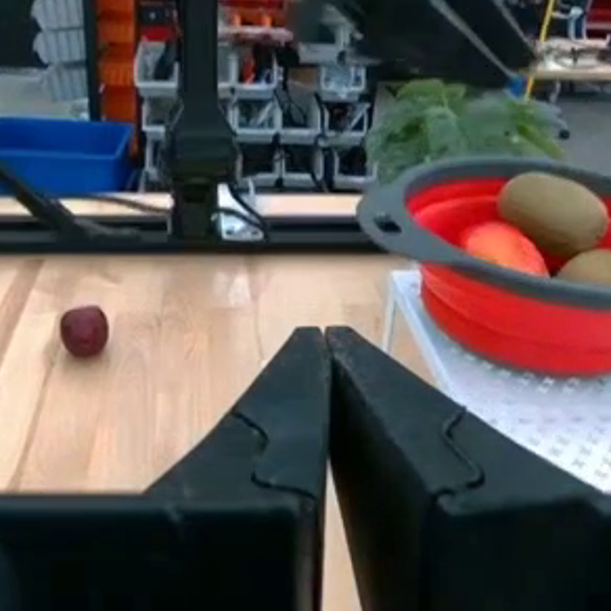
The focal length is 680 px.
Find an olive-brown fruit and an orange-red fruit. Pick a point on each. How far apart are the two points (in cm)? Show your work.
Olive-brown fruit: pixel (551, 206), depth ~ 44.4 cm
Orange-red fruit: pixel (494, 243), depth ~ 42.9 cm
Gap across the image ~ 5.0 cm
Depth gap = 44.4 - 42.9 = 1.5 cm
Distance = sqrt(gap across the image**2 + depth gap**2) = sqrt(5.0**2 + 1.5**2) = 5.2 cm
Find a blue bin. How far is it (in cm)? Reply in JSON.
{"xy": [63, 151], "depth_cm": 265.8}
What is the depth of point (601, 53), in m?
2.574
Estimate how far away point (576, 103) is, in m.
4.862
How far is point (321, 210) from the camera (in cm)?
92.9
